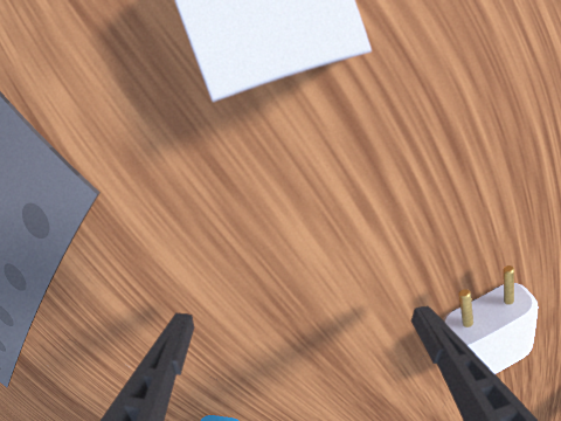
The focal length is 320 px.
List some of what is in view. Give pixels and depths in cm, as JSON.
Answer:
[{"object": "charger", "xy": [497, 323], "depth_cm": 9.2}]

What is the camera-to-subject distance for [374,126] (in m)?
0.084

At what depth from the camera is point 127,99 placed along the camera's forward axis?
0.081 metres

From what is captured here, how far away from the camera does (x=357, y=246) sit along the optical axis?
0.325ft

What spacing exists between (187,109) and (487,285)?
5.00 inches

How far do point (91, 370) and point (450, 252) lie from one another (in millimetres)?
177

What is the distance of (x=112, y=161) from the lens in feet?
0.290

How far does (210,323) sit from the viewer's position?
113 millimetres

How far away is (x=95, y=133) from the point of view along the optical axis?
8.5 cm

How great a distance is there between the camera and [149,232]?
98 millimetres

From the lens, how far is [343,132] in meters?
0.085

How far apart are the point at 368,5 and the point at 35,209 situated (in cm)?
12.9

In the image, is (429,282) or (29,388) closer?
(429,282)

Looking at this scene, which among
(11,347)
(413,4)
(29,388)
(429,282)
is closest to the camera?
(413,4)

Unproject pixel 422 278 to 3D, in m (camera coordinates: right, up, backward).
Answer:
(0.051, -0.025, -0.105)

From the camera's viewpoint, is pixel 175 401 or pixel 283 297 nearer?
pixel 283 297

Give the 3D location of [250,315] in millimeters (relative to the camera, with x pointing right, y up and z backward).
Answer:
(-11, -38, -111)

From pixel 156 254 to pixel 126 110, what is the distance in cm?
4.8
